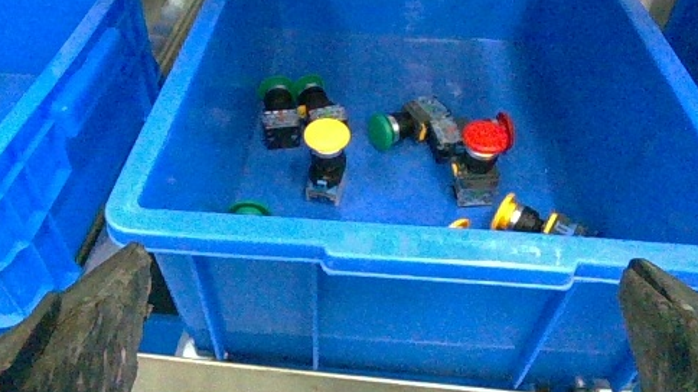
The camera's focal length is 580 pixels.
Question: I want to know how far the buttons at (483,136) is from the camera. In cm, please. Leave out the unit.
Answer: 52.2

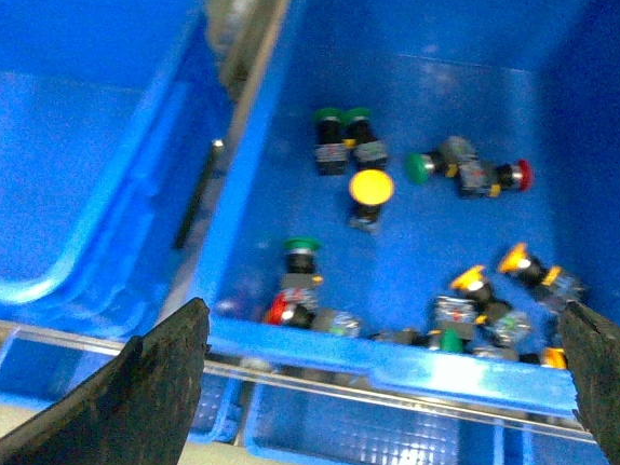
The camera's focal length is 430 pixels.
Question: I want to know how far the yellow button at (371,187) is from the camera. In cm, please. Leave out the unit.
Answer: 43.5

